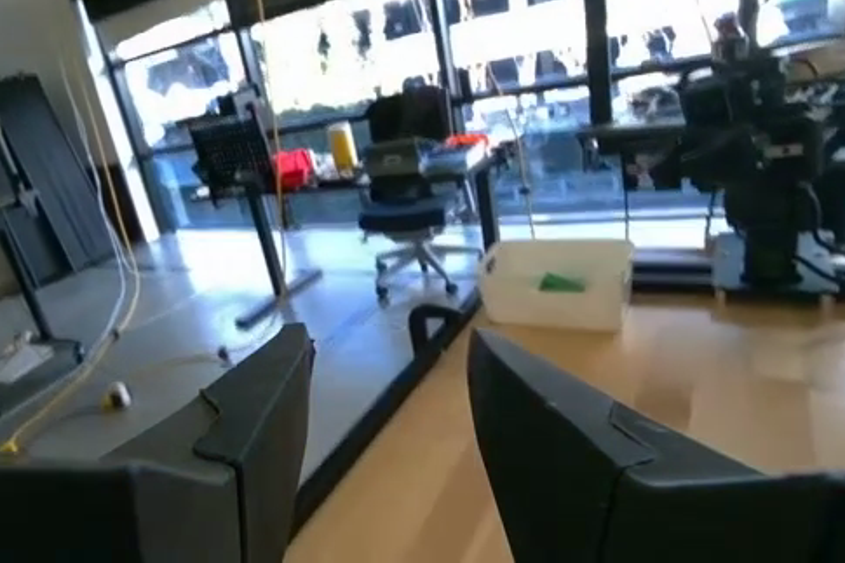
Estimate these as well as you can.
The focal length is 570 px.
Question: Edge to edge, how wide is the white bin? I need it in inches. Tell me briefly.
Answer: Approximately 7.5 inches.

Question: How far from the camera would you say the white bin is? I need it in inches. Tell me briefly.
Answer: Somewhere near 32.7 inches.

